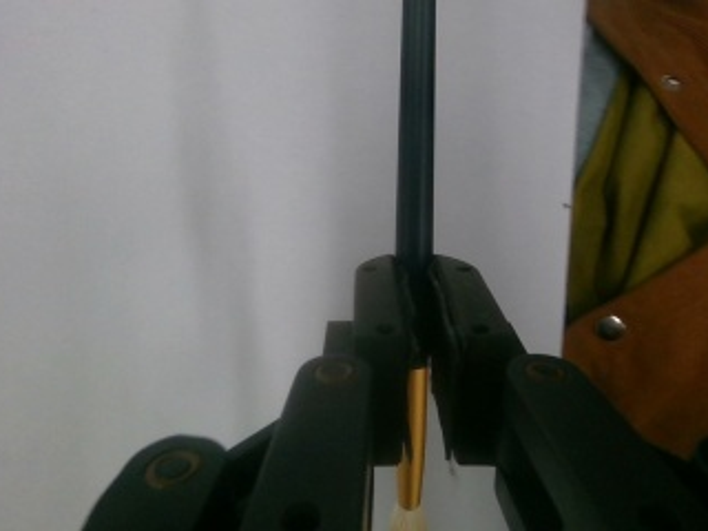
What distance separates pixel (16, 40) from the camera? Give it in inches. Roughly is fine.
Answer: 6 inches
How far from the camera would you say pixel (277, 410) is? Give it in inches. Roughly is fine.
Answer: 7 inches
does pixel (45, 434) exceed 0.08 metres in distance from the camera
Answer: yes
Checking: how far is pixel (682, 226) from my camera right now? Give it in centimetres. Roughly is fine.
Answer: 24 centimetres
